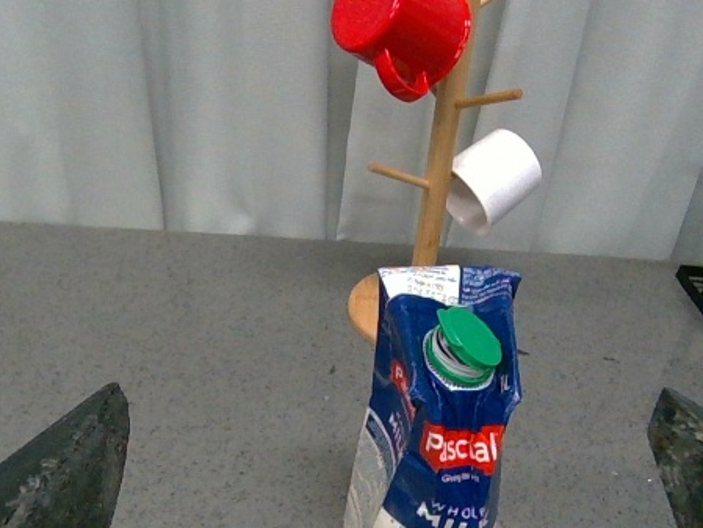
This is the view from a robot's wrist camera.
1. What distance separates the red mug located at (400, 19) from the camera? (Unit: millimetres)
400 millimetres
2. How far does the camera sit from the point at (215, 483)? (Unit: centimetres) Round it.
42 centimetres
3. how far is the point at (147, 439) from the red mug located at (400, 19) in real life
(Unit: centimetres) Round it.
34 centimetres
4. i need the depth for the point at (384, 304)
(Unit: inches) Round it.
11 inches
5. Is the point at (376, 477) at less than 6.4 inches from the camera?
No
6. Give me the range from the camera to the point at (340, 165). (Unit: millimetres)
683 millimetres
